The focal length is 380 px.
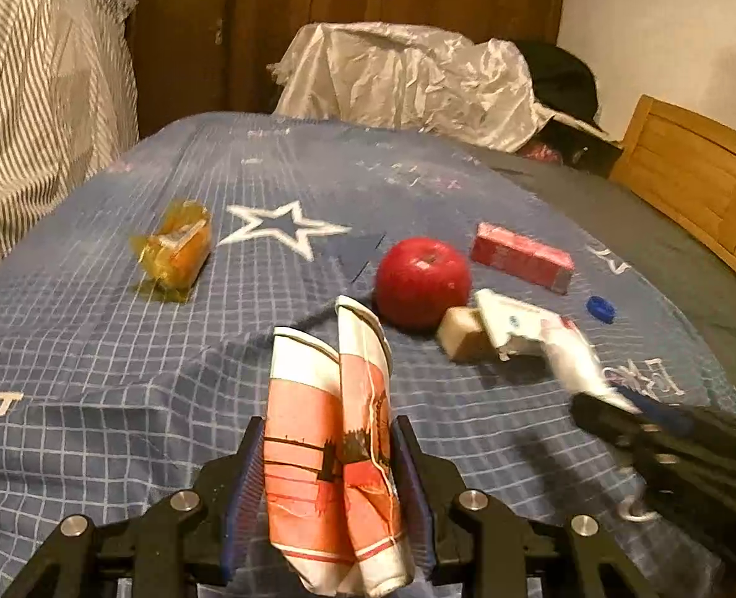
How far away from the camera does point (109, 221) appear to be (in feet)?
1.15

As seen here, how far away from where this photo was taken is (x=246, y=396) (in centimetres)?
19.6

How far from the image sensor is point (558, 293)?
0.41 meters

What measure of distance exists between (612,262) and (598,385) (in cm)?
51.7

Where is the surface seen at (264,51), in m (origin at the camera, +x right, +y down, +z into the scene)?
(-0.470, -1.245, 1.542)

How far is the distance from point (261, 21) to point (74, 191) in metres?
1.60

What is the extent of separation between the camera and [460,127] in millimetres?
1434

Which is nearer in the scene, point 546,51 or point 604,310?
point 604,310

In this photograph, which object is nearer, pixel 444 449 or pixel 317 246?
pixel 444 449

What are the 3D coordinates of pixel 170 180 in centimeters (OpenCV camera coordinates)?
(-27.5, -17.7, 47.3)

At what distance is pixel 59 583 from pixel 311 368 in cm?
9.0

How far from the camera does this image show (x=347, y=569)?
0.277 feet

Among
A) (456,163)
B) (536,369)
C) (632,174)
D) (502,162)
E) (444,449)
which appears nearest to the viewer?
(444,449)

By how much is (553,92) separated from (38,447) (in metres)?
1.98

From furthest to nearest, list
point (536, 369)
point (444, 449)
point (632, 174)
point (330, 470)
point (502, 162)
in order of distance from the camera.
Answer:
1. point (632, 174)
2. point (502, 162)
3. point (536, 369)
4. point (444, 449)
5. point (330, 470)

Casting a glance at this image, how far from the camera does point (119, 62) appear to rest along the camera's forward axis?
4.459ft

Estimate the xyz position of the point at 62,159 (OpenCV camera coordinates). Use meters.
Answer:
(-0.952, -0.490, 0.869)

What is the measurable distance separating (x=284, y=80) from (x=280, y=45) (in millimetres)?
463

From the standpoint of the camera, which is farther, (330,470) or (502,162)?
(502,162)

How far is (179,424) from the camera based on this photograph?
0.555ft

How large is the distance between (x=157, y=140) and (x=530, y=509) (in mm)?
881

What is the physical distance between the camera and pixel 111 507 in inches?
4.84

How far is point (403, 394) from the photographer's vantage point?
0.23 meters
